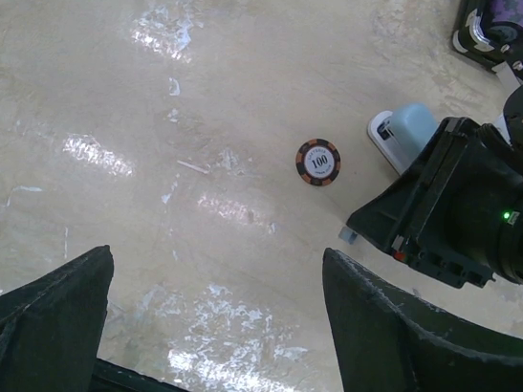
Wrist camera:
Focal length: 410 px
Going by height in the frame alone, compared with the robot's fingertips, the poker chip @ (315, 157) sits higher.
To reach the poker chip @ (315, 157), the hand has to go right.
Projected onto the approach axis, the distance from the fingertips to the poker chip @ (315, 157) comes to 17.0 cm.
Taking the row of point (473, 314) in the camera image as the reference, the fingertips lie above it.
